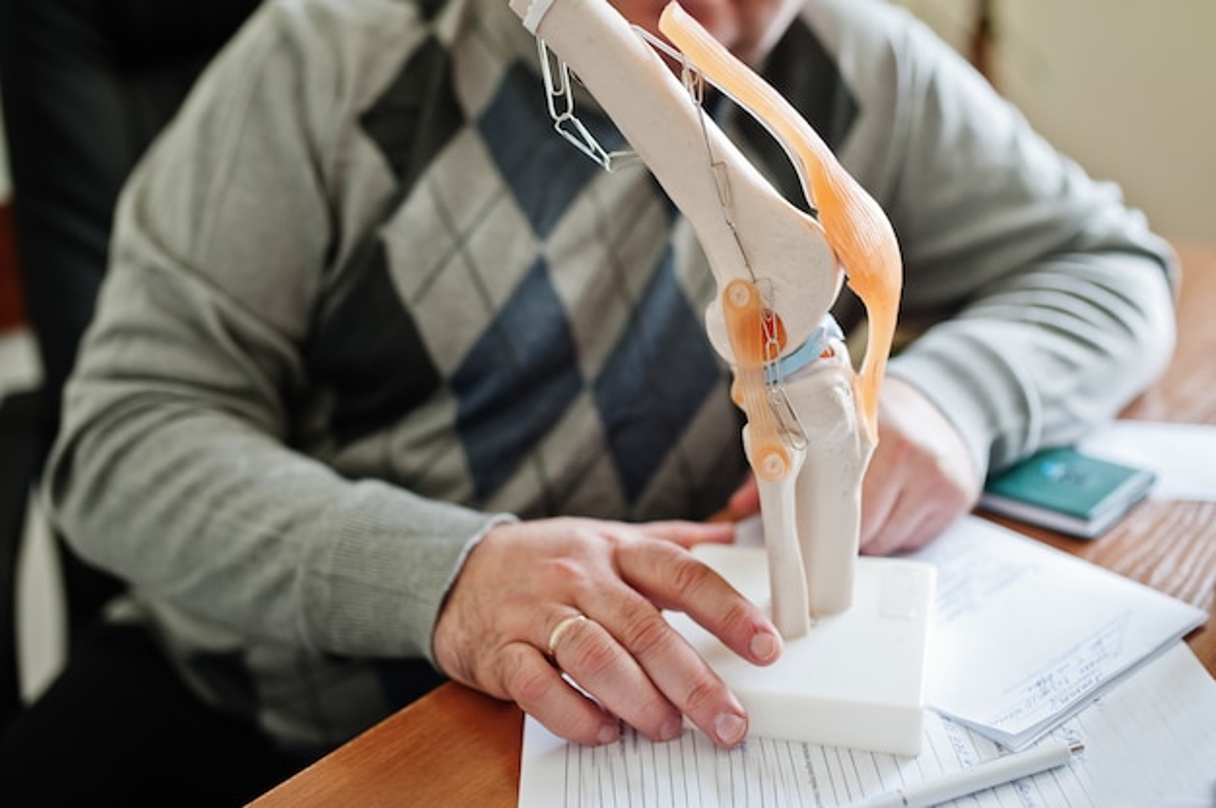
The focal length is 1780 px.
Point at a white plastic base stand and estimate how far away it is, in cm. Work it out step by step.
Location: (834, 659)
Edges: (669, 618), (923, 678)
Size in the image = √((923 - 669)² + (678 - 618)²) = 261 px
Real size ≈ 13.4 cm
Distance from the camera = focal length × real size / size in the image = 1780 × 13.4 / 261 = 91.4 cm
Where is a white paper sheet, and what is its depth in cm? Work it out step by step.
Location: (1032, 630)
Edges: (935, 630), (1203, 622)
Size in the image = √((1203 - 935)² + (630 - 622)²) = 268 px
Real size ≈ 14.6 cm
Distance from the camera = focal length × real size / size in the image = 1780 × 14.6 / 268 = 97.0 cm
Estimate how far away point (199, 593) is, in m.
1.113
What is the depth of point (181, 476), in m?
1.121
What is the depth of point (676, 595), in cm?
94.7
